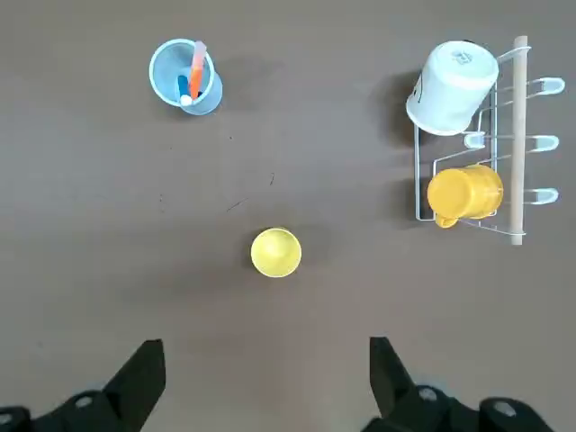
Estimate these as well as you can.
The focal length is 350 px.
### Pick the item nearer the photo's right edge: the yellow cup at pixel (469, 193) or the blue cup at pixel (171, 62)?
The yellow cup

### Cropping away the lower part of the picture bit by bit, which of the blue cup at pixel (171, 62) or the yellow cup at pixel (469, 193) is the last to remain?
The blue cup

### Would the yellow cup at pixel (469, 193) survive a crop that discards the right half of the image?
No

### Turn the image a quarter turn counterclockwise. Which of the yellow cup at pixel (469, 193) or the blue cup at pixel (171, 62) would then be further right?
The yellow cup

